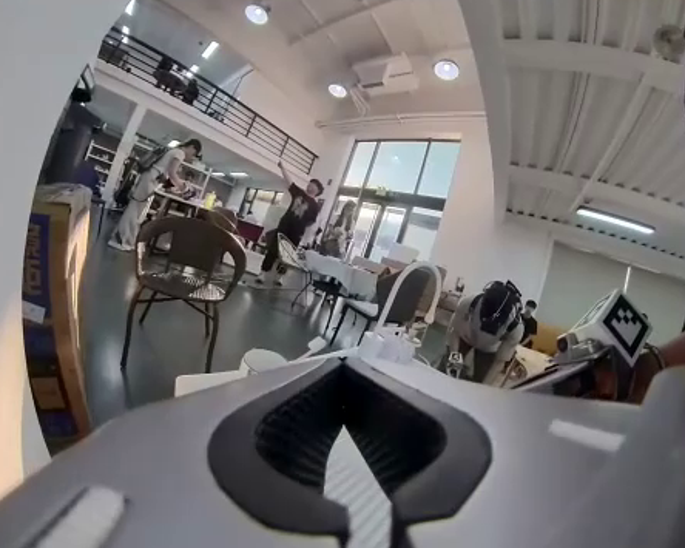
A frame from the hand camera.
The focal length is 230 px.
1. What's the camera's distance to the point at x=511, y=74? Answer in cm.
123.6cm
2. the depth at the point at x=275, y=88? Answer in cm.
537.9cm
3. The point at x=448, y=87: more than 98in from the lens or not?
yes
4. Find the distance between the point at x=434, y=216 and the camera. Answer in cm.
531.0cm
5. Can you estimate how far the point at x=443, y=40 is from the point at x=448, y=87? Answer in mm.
1310mm
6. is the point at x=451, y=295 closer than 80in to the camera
no
